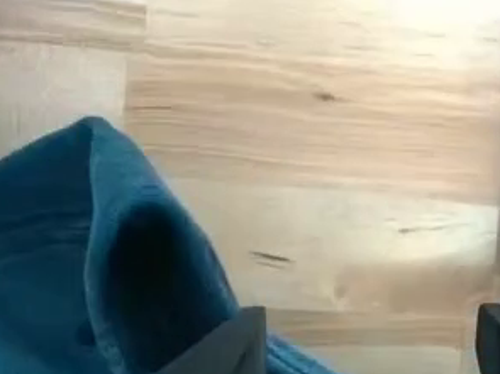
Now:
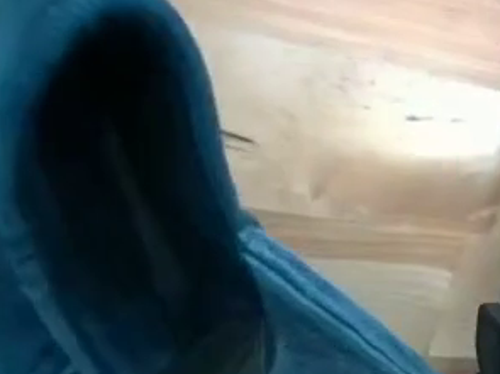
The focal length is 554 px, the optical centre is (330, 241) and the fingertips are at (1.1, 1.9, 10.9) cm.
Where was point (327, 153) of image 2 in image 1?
[345, 263]
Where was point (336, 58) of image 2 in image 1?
[341, 195]
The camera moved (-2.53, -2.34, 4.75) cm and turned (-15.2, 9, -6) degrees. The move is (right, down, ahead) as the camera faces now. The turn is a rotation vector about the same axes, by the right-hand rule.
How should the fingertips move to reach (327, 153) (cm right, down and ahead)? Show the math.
Same point in image 1: (345, 263)
Lens distortion: small
With the camera's turn undone = (345, 263) rotated by (15.2, -9, 6) degrees = (262, 110)
Disparity in x = 262 - 327 = -65 px
Pixels from centre = 262 - 330 = -68 px
Depth = (focal length * move right - pixels from centre * move ahead) / disparity = (554 * (-2.53) - (-68) * 4.75) / (-65) = (-1401.62 - (-323)) / (-65) = -1078.62 / (-65) = 16.6 cm
Right of the camera = (x - centre x) * depth / focal length = (327 - 330) * 16.6 / 554 = -0.1 cm
Down from the camera = (y - centre y) * depth / focal length = (153 - 241) * 16.6 / 554 = -2.6 cm
Offset = (right, down, depth) - fingertips = (-0.1, -2.6, 16.6) - (1.1, 1.9, 10.9) = (-1.2, -4.5, 5.7) cm
Would the fingertips close on that exact spot? no
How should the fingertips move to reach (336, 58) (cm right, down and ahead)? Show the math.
Same point in image 1: (341, 195)
Lens distortion: small
With the camera's turn undone = (341, 195) rotated by (15.2, -9, 6) degrees = (264, 36)
Disparity in x = 264 - 336 = -72 px
Pixels from centre = 264 - 330 = -66 px
Depth = (focal length * move right - pixels from centre * move ahead) / disparity = (554 * (-2.53) - (-66) * 4.75) / (-72) = (-1401.62 - (-313.5)) / (-72) = -1088.12 / (-72) = 15.1 cm
Right of the camera = (x - centre x) * depth / focal length = (336 - 330) * 15.1 / 554 = 0.2 cm
Down from the camera = (y - centre y) * depth / focal length = (58 - 241) * 15.1 / 554 = -5.0 cm
Offset = (right, down, depth) - fingertips = (0.2, -5.0, 15.1) - (1.1, 1.9, 10.9) = (-0.9, -6.9, 4.2) cm
Would the fingertips close on that exact spot? no
